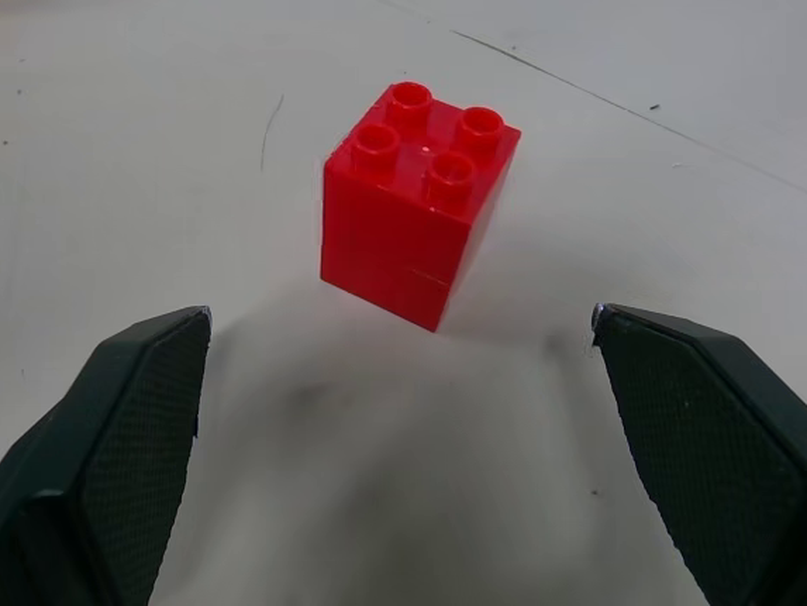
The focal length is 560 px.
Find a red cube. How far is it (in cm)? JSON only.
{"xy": [414, 179], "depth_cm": 10.1}
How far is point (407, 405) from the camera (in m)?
0.110
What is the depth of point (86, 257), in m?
0.127
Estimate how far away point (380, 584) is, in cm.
9.0
